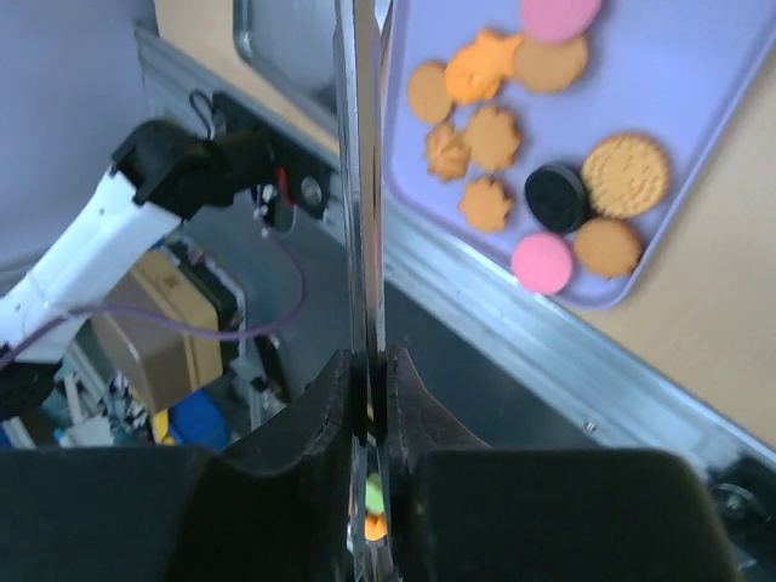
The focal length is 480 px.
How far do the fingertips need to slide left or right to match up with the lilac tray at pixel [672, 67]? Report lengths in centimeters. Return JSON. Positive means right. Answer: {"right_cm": 14.8}
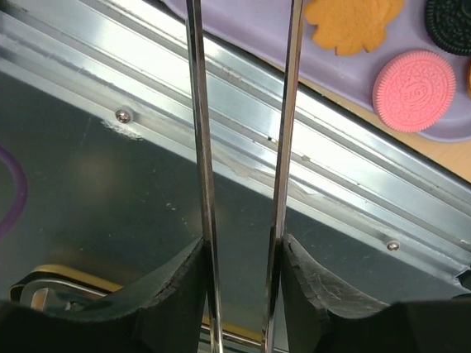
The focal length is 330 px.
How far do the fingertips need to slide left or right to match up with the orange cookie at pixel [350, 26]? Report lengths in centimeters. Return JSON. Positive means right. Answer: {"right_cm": 5.3}
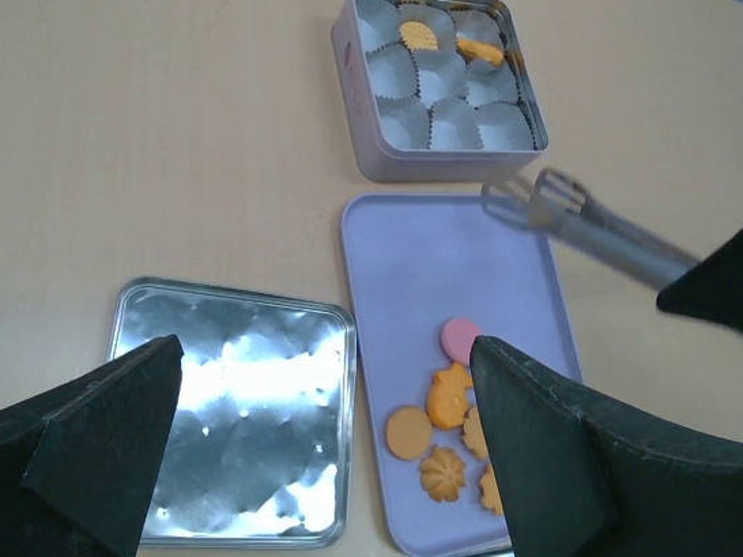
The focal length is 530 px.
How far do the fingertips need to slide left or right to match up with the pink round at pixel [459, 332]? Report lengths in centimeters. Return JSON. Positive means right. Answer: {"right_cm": 10.5}
